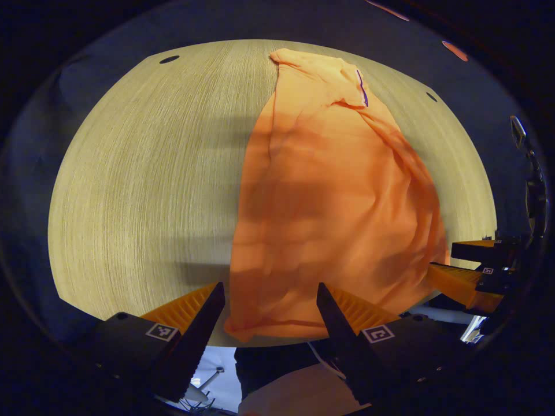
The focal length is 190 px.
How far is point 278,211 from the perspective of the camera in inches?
7.24

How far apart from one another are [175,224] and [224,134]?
0.13 m

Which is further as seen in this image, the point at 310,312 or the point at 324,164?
the point at 324,164

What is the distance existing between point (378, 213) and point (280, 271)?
0.14 metres

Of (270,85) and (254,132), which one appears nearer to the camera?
(254,132)

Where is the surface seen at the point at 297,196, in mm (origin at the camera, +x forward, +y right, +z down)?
(190, 21, -13)

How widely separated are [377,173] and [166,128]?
290 mm

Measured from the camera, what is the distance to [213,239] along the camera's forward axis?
0.567 ft

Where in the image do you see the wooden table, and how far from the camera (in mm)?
[144, 173], 176 mm

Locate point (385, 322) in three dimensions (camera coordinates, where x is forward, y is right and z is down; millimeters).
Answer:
(75, 65, 77)

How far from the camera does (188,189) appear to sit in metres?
0.18

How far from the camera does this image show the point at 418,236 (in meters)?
0.20

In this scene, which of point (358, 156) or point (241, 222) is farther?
point (358, 156)

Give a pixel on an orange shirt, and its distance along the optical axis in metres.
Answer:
(329, 197), 0.195 metres

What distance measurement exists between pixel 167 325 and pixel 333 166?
0.23 meters

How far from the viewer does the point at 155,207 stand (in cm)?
17.0

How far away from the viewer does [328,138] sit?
0.21 m

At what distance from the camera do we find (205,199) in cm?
18.1

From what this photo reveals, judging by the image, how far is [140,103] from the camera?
0.689 feet
